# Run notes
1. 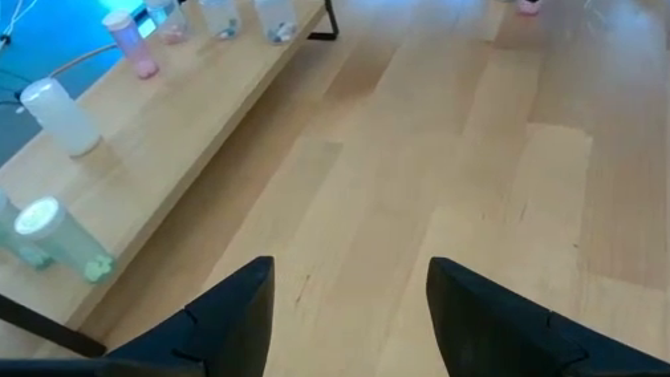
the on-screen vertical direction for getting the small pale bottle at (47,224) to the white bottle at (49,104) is up
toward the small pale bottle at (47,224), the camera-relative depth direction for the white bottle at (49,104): closer
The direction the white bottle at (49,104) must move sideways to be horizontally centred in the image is right.
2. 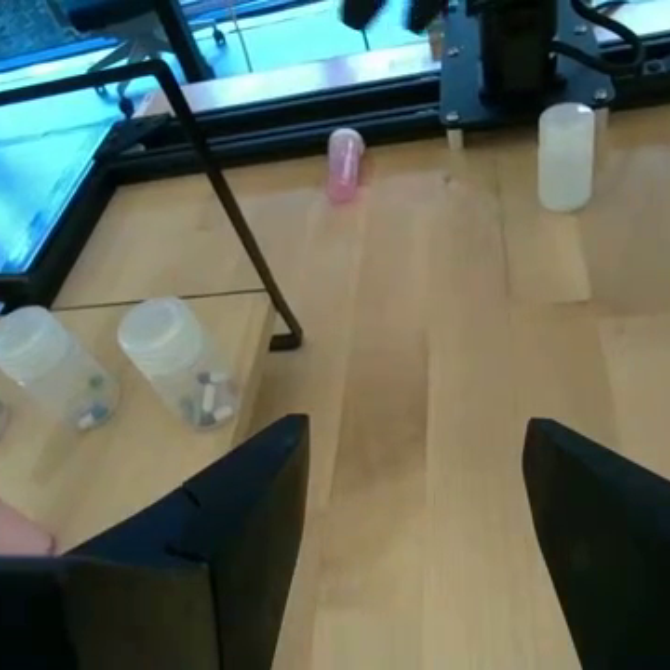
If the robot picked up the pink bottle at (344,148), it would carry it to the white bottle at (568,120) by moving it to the right in the frame.
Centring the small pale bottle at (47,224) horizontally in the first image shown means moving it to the right.
